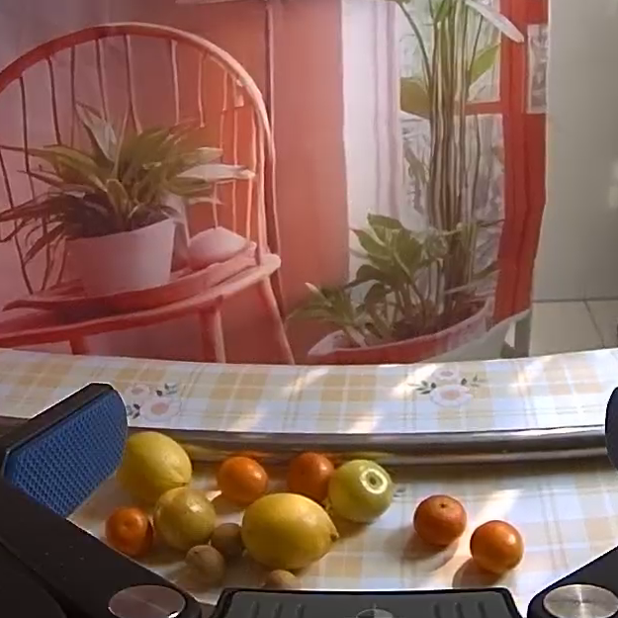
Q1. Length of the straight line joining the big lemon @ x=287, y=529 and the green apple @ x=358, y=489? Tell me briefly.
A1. ~6.6 cm

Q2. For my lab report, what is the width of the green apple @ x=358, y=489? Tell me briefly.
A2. About 4.5 cm.

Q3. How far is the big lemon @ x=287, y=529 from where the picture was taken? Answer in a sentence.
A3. The camera is 45.4 cm from the big lemon @ x=287, y=529.

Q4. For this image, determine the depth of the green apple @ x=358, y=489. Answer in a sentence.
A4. It's about 49.9 cm away.

